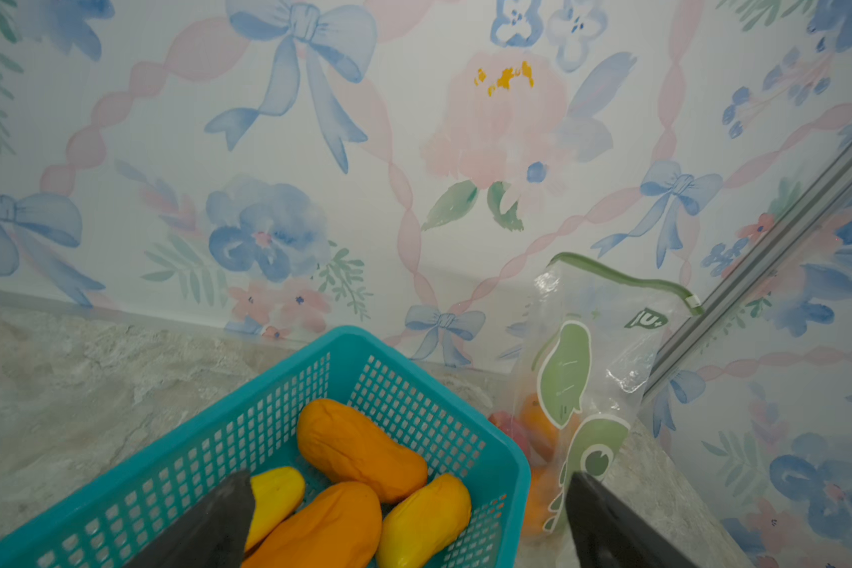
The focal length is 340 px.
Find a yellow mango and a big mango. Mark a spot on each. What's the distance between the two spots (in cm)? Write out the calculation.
Yellow mango: pixel (427, 522), depth ≈ 32.3 cm
Big mango: pixel (346, 447), depth ≈ 34.4 cm
Difference across the image ≈ 10.0 cm
Depth difference = 34.4 − 32.3 = 2.1 cm
Distance = √(difference across the image² + depth difference²) = √(10.0² + 2.1²) = 10.2 cm
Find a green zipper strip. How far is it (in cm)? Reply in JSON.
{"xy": [577, 261], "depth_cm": 34.1}
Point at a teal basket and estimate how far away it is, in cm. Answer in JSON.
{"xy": [83, 538], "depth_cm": 20.4}
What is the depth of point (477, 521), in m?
0.342
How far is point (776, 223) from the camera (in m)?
0.583
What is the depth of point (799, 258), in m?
0.568
